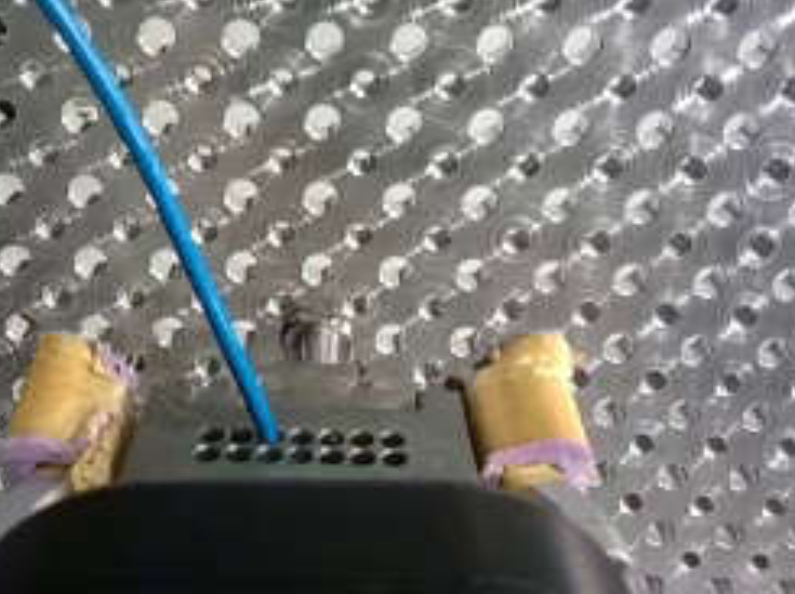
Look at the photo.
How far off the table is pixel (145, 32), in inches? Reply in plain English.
It's 0.0 in up.

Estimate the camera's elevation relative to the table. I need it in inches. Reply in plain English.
The camera is at 9.1 in.

